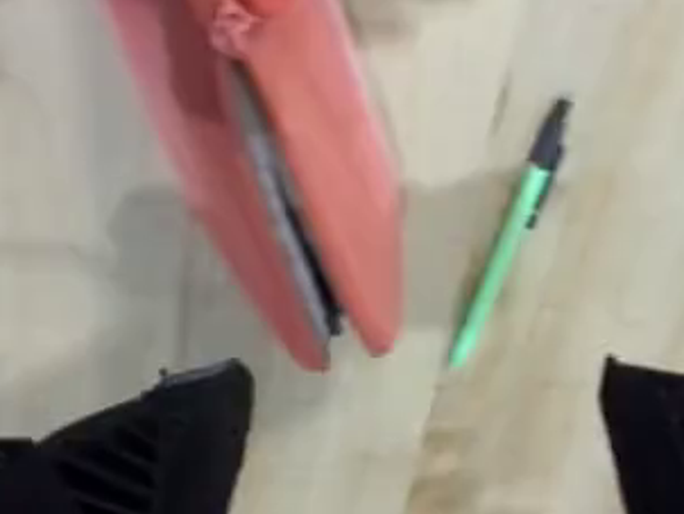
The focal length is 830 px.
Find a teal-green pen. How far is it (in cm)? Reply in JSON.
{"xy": [544, 157], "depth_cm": 39.0}
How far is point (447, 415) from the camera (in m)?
0.460
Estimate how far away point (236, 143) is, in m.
0.282
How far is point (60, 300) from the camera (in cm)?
38.2
